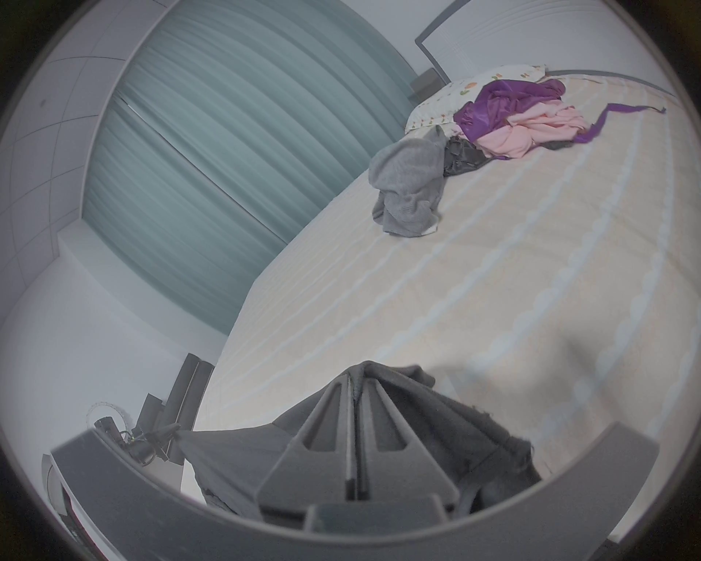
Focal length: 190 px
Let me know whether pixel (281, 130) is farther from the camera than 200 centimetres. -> No
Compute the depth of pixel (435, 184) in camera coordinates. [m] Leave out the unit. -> 0.327
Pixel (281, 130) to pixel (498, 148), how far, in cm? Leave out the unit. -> 140.1
